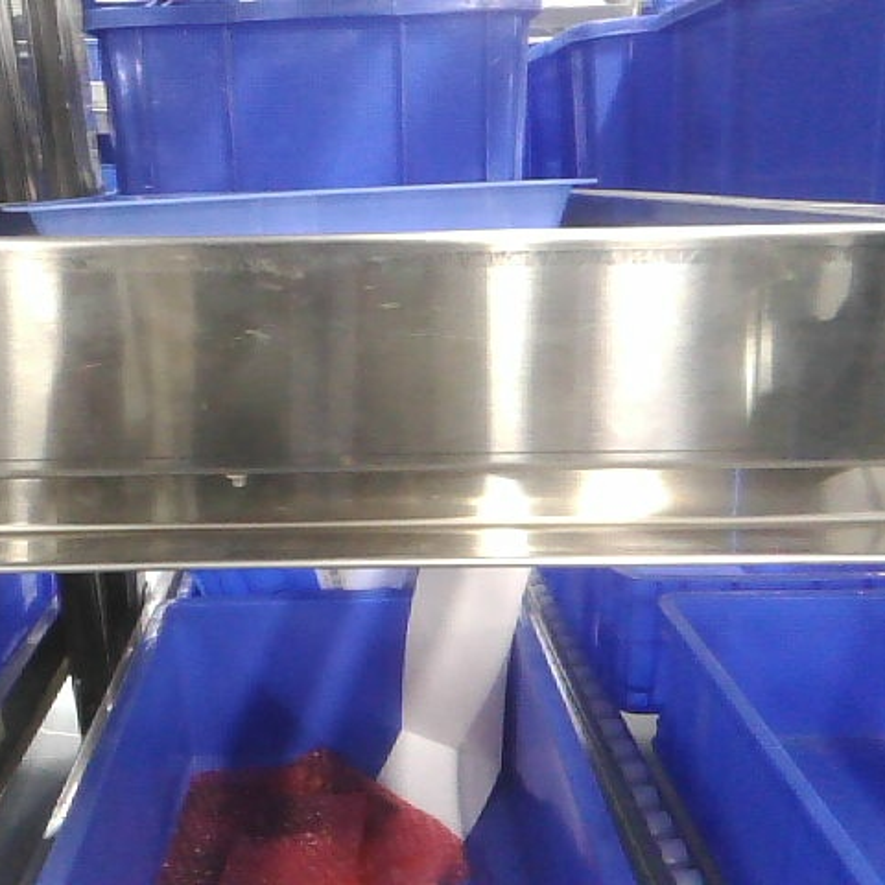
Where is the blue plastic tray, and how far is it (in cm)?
(460, 207), 49.1 cm
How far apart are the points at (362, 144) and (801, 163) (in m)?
0.32
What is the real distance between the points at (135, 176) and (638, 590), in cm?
64.5
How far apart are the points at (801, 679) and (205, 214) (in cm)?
76.9
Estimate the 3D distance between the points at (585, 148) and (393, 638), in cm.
50.5
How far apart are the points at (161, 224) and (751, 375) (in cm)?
33.4
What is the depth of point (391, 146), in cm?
72.8
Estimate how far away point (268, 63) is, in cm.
71.8
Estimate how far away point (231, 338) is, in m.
0.26
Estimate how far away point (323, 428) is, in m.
0.26
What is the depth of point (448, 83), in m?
0.72
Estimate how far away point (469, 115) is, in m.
0.72
